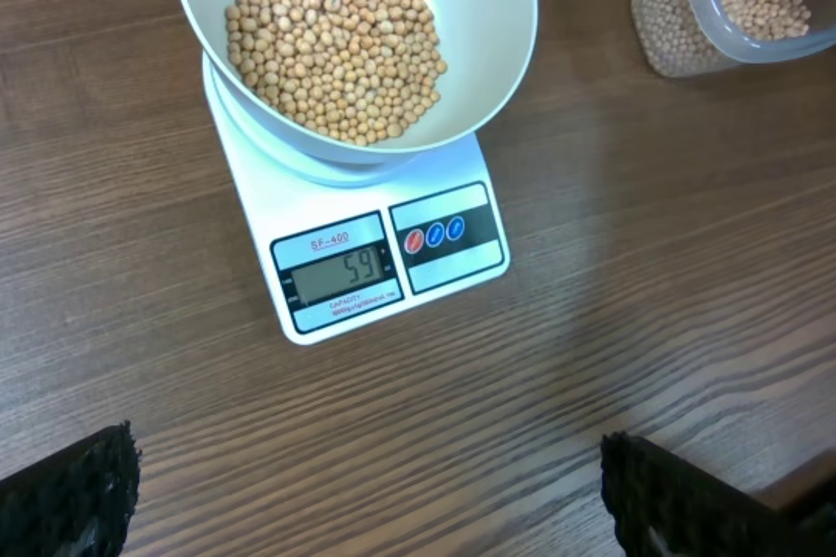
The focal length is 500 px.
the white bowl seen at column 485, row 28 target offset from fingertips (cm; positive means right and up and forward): (5.6, 7.5, 23.3)
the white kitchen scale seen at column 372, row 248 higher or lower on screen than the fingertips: higher
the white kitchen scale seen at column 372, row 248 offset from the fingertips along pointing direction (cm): 20.2
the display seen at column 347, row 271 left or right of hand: left
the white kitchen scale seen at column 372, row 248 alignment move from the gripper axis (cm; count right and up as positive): (-0.6, -4.1)
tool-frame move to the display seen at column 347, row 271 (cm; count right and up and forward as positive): (-2.0, -5.2, 19.3)
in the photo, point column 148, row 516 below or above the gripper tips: below
